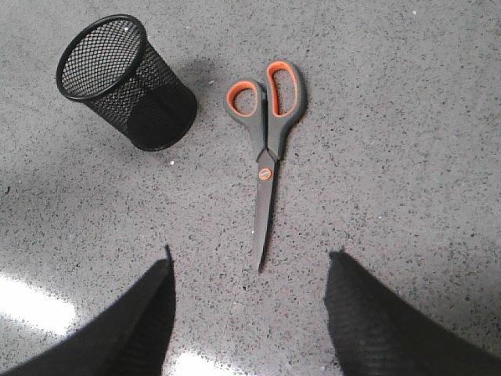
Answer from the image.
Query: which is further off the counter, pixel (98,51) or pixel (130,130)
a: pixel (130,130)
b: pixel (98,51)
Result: b
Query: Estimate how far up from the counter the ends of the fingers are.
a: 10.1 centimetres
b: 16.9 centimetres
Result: b
